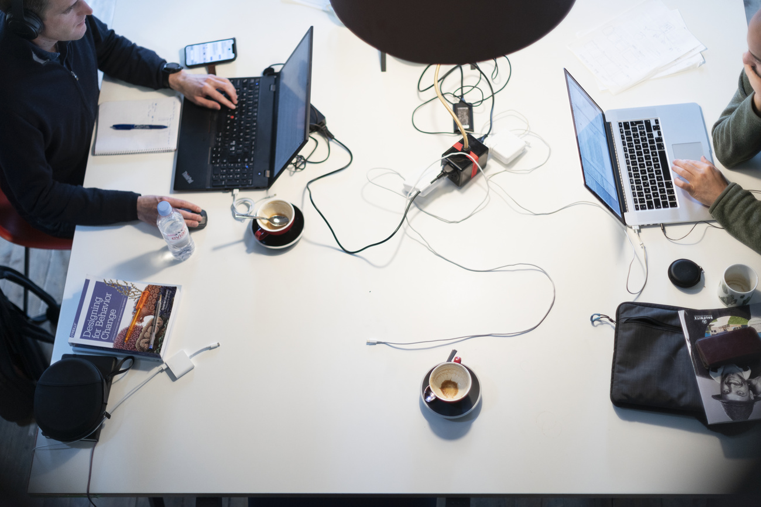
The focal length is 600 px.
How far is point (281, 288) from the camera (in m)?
1.481
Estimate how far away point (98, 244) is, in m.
1.546
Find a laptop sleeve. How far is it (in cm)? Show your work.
Location: (653, 361)
Edges: (633, 303), (668, 410)
Span in pixels = √((668 - 633)² + (410 - 303)²) = 113 px
Actual span ≈ 24.7 cm
Distance = focal length · actual span / span in pixels = 600 · 24.7 / 113 = 131.2 cm
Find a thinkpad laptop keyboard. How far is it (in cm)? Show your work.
Location: (236, 138)
Edges: (228, 187), (248, 78)
Span in pixels = √((248 - 228)² + (187 - 78)²) = 111 px
Actual span ≈ 30.4 cm
Distance = focal length · actual span / span in pixels = 600 · 30.4 / 111 = 164.3 cm
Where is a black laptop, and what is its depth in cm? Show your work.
Location: (247, 130)
Edges: (175, 189), (311, 73)
Span in pixels = √((311 - 175)² + (189 - 73)²) = 179 px
Actual span ≈ 48.2 cm
Distance = focal length · actual span / span in pixels = 600 · 48.2 / 179 = 161.6 cm
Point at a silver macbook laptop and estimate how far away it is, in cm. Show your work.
Location: (639, 157)
Edges: (563, 69), (708, 220)
Span in pixels = √((708 - 563)² + (220 - 69)²) = 209 px
Actual span ≈ 53.8 cm
Distance = focal length · actual span / span in pixels = 600 · 53.8 / 209 = 154.4 cm
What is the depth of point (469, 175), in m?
1.562
